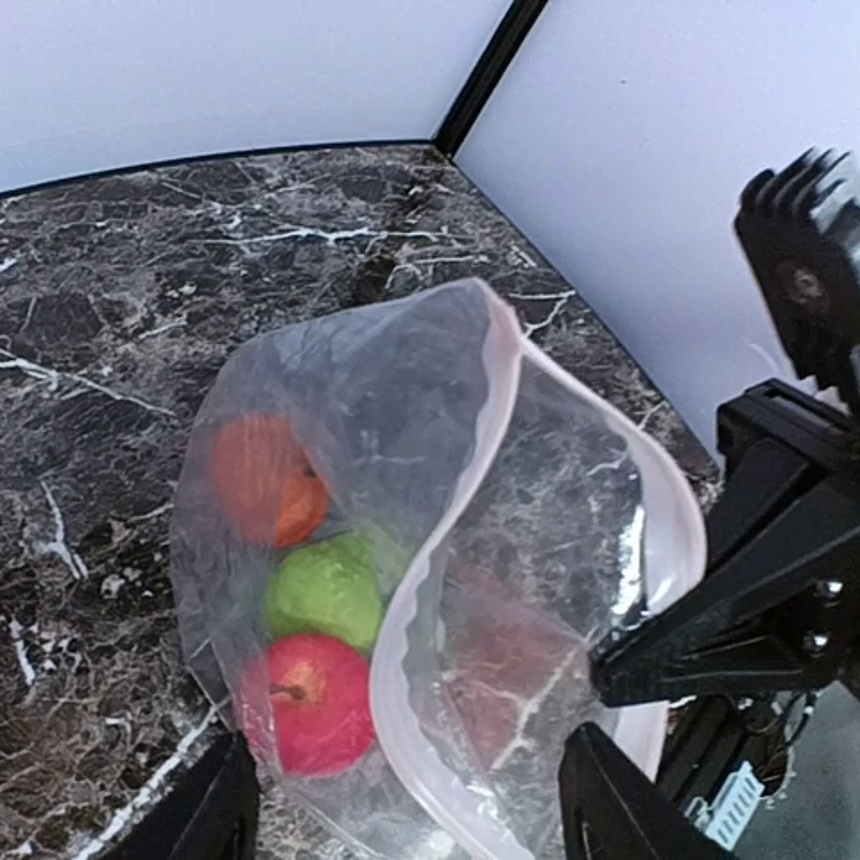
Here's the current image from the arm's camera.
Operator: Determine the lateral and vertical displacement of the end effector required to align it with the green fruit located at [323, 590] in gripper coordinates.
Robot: 4.2 centimeters left, 11.5 centimeters down
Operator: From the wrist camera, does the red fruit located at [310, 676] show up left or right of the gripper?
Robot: left
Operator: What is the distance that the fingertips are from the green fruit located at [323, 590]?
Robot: 22.6 centimeters
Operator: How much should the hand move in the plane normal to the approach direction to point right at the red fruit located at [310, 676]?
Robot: 4.4 centimeters left, 13.0 centimeters down
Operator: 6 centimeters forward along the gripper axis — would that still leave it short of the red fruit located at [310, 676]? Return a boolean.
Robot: true
